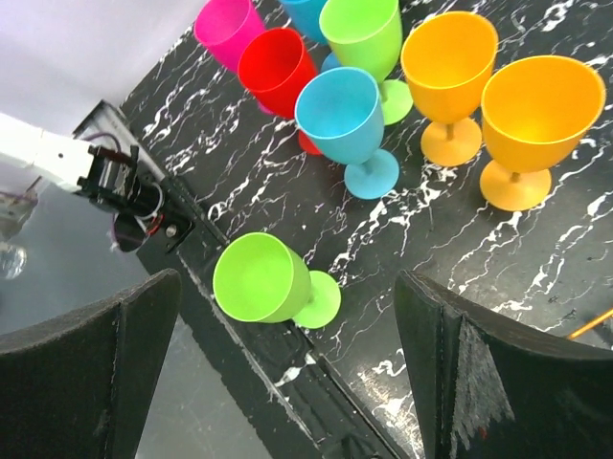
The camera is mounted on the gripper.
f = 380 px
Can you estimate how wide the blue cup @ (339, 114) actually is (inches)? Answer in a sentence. Side to side, the width of the blue cup @ (339, 114) is about 2.8 in.
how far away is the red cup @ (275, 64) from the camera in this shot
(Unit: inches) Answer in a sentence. Looking through the camera, the red cup @ (275, 64) is about 18.0 in away.
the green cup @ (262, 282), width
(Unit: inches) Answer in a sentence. The estimated width of the green cup @ (262, 282) is 3.0 in.
